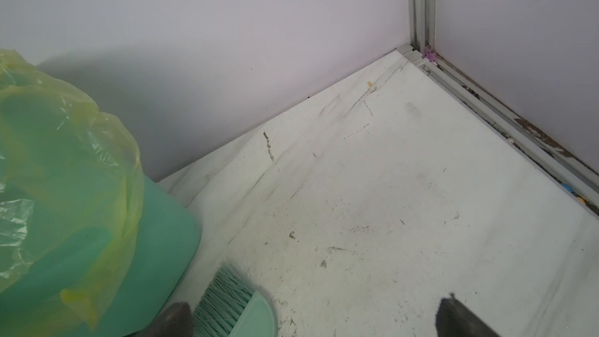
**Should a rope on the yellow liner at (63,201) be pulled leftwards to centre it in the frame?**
no

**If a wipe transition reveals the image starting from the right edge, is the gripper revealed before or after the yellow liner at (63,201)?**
before

